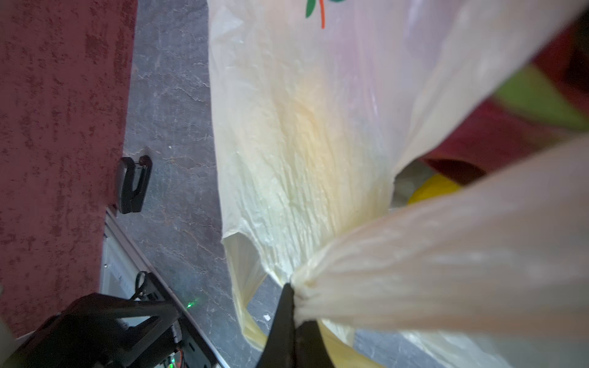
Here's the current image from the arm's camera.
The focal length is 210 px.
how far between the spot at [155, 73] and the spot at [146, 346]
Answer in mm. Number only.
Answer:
346
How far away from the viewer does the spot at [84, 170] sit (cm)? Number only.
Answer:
42.3
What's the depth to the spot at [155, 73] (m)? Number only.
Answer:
0.334
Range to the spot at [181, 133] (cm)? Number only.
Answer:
30.9
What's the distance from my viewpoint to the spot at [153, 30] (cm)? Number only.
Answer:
32.9
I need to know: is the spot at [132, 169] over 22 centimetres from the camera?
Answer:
Yep
